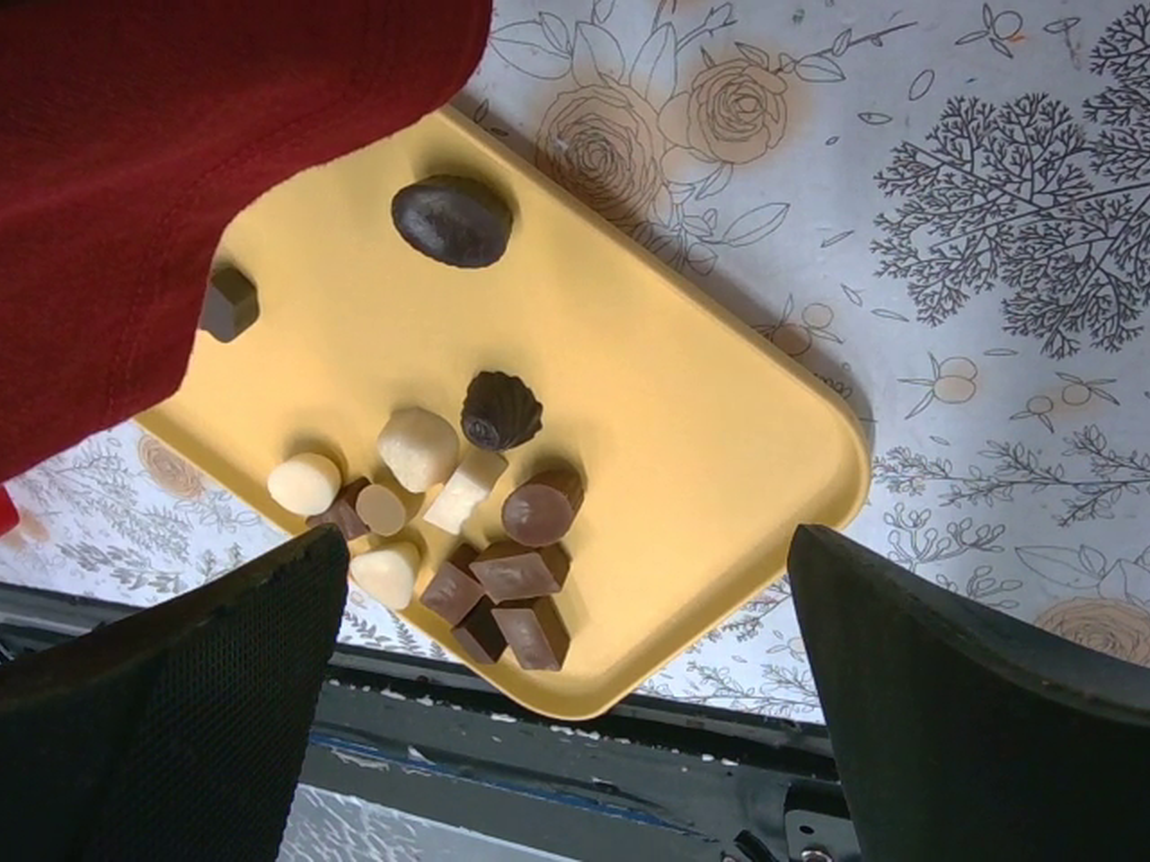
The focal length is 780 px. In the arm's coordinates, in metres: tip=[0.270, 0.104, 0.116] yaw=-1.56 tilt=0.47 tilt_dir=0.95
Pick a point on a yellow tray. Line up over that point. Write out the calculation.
Yellow tray: at (712, 444)
Going straight down, the gripper lands at: (702, 323)
Offset right in the picture ≈ 0.004 m
Offset up in the picture ≈ -0.049 m
Picture right, in the arm's axes = (cos(yaw), sin(yaw)) = (cos(-1.56), sin(-1.56)) = (0.011, -1.000)
Picture up, in the arm's axes = (-sin(yaw), cos(yaw)) = (1.000, 0.011)
Move = offset right * picture right + offset up * picture up = 0.004 * (0.011, -1.000) + (-0.049) * (1.000, 0.011) = (-0.049, -0.005) m
Target = tip + move = (0.270, 0.104) + (-0.049, -0.005) = (0.221, 0.099) m
Length of the move = sqrt((-0.049)^2 + (-0.005)^2) = 0.049 m
Lined up to begin with (within 0.02 m)? 0.049 >= 0.02, so no
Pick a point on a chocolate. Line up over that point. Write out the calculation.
Chocolate: at (502, 408)
Going straight down, the gripper lands at: (702, 323)
Offset right in the picture ≈ -0.067 m
Offset up in the picture ≈ -0.044 m
Picture right, in the arm's axes = (cos(yaw), sin(yaw)) = (cos(-1.56), sin(-1.56)) = (0.011, -1.000)
Picture up, in the arm's axes = (-sin(yaw), cos(yaw)) = (1.000, 0.011)
Move = offset right * picture right + offset up * picture up = -0.067 * (0.011, -1.000) + (-0.044) * (1.000, 0.011) = (-0.045, 0.067) m
Target = tip + move = (0.270, 0.104) + (-0.045, 0.067) = (0.225, 0.171) m
Length of the move = sqrt((-0.045)^2 + 0.067^2) = 0.081 m
Lined up to begin with (within 0.02 m)? 0.081 >= 0.02, so no
